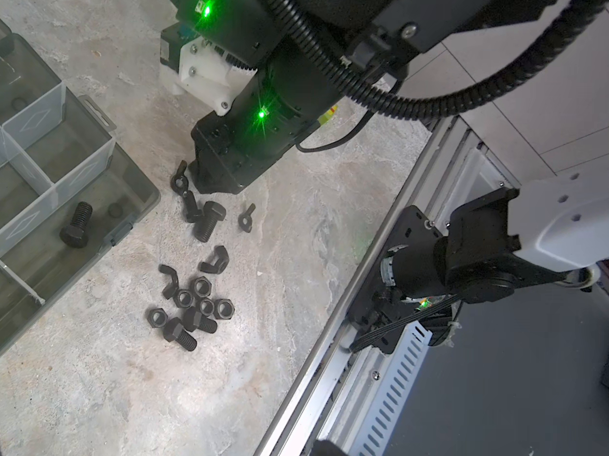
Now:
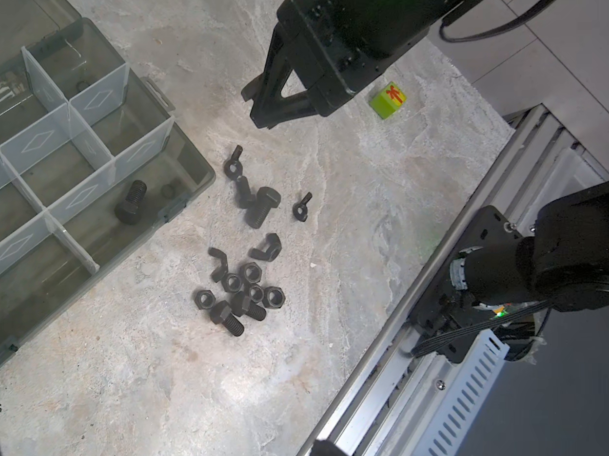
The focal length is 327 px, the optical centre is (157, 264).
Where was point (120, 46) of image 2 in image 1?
[56, 59]
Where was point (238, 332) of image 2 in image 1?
[191, 347]
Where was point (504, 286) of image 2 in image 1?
[426, 280]
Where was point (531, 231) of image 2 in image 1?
[446, 229]
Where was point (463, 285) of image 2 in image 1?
[392, 282]
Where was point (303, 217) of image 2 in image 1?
[248, 227]
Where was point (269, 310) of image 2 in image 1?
[220, 322]
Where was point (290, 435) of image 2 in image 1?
[245, 440]
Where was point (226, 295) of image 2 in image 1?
[178, 311]
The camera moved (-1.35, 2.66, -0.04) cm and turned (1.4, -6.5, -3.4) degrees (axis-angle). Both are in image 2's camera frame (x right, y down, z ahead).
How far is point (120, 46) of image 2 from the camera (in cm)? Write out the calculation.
Same point in image 1: (56, 59)
Lens distortion: small, but non-square pixels can throw off triangulation
Depth ≈ 37.7 cm
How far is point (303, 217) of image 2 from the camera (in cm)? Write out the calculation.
Same point in image 1: (248, 227)
Lens distortion: small
Without the rotation = (248, 227) rotated by (-1.4, 6.5, 3.4) degrees = (291, 241)
Disparity in y = 241 − 217 = 24 px
Pixels from centre = 241 − 264 = -23 px
Depth = (focal length × move down − pixels from centre × move ahead) / disparity = (327 × 2.66 − (-23) × (-0.04)) / 24 = (869.82 − 0.92) / 24 = 868.9 / 24 = 36.2 cm
